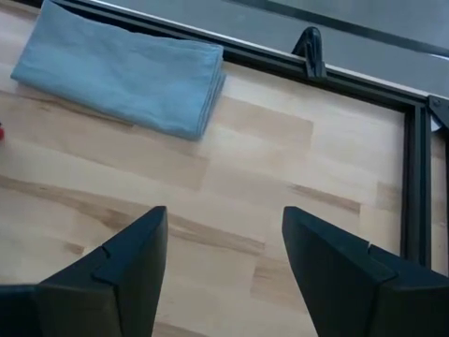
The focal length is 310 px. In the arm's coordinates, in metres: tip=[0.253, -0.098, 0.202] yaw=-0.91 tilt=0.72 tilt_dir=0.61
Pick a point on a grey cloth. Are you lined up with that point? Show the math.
Grey cloth: at (123, 69)
Where the gripper would land if lowered vertically: (205, 260)
Offset right in the image ≈ -0.103 m
Offset up in the image ≈ 0.229 m
Image right, in the arm's axes = (cos(yaw), sin(yaw)) = (cos(-0.91), sin(-0.91)) = (0.614, -0.790)
Image up, in the arm's axes = (-sin(yaw), cos(yaw)) = (0.790, 0.614)
Move = offset right × image right + offset up × image up = -0.103 × (0.614, -0.790) + 0.229 × (0.790, 0.614) = (0.118, 0.222) m
New position = tip + move = (0.253, -0.098) + (0.118, 0.222) = (0.371, 0.124) m
Distance to move = √(0.118² + 0.222²) = 0.251 m
Lined up (within 0.02 m)? 0.251 ≥ 0.02, so no
